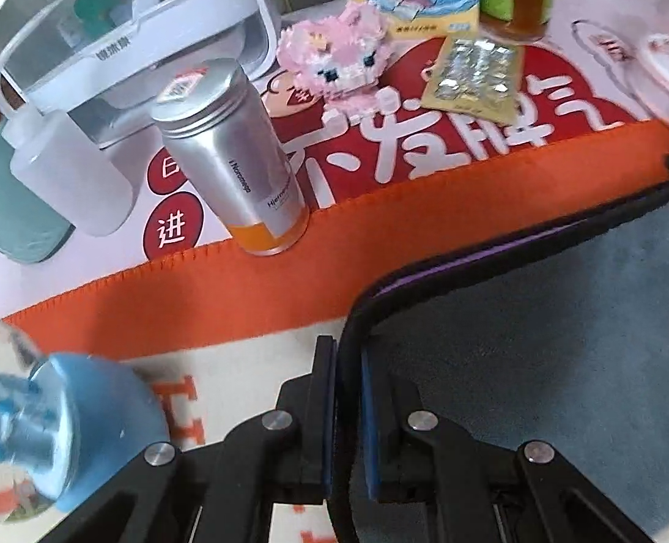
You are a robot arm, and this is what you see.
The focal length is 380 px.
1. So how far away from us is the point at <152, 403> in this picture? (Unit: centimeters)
18.6 cm
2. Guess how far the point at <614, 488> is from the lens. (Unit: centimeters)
11.9 cm
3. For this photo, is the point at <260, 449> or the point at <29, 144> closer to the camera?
the point at <260, 449>
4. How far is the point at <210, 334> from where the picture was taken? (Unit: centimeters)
21.8 cm
